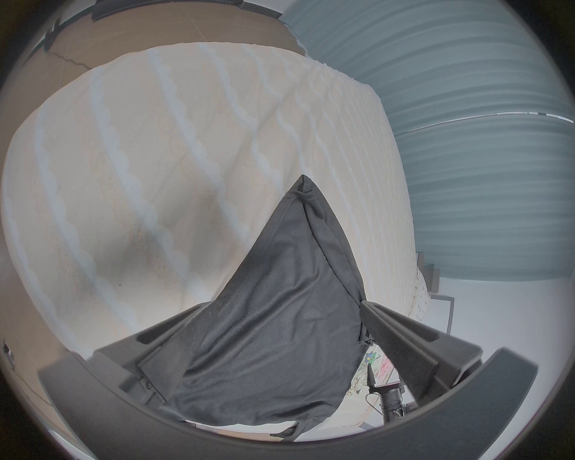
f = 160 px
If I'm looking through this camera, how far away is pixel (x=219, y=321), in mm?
140

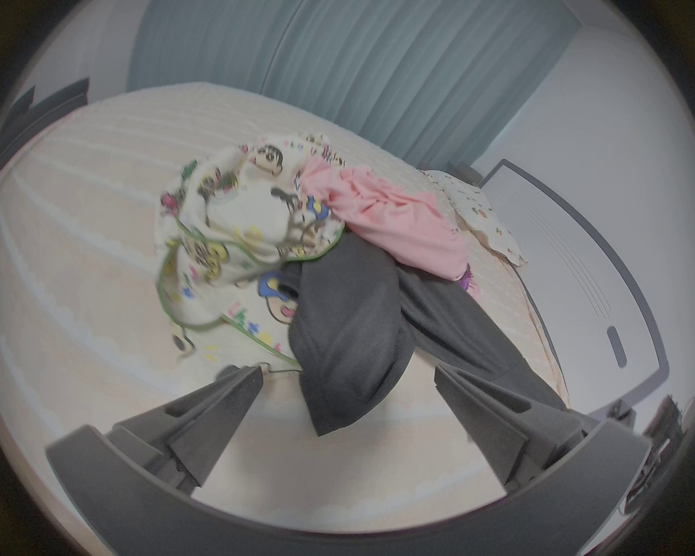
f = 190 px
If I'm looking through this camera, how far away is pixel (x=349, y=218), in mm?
190

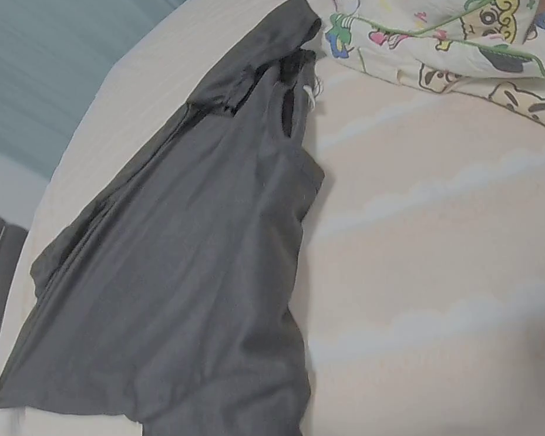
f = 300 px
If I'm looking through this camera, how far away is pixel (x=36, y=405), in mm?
274

